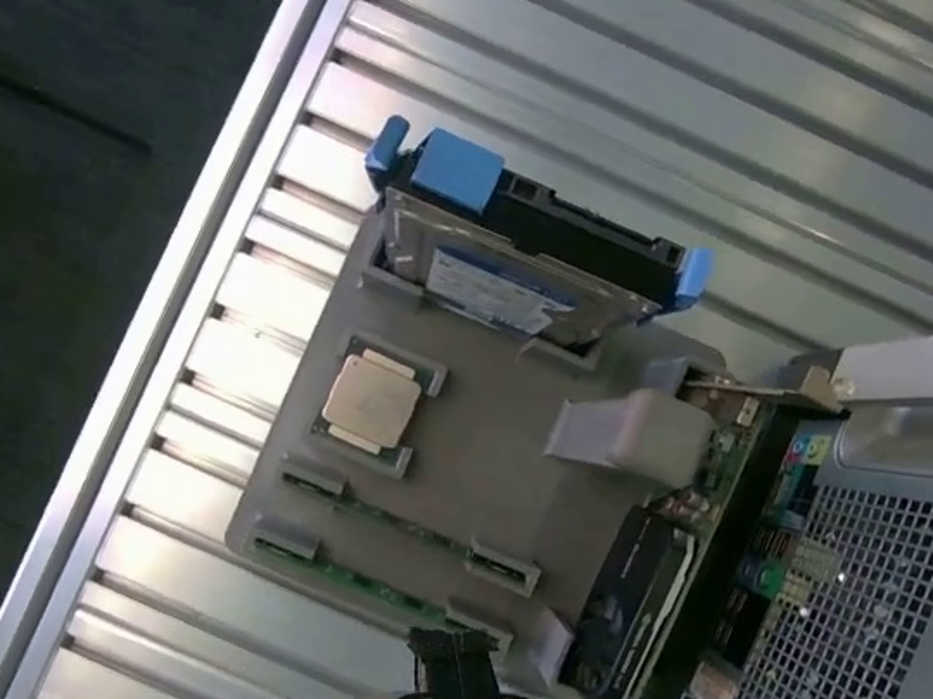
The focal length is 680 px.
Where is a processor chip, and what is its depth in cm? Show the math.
Position in the image: (372, 399)
Opposite edges: (351, 444), (390, 362)
Size in pixels = sqrt((390 - 351)^2 + (444 - 362)^2) = 91 px
Real size: about 4.8 cm
Depth = focal length * real size / size in pixels = 680 * 4.8 / 91 = 35.9 cm
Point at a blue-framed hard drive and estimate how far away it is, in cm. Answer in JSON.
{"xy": [539, 266], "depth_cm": 23.3}
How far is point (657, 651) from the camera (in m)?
0.297
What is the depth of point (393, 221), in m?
0.257
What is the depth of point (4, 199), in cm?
122.4
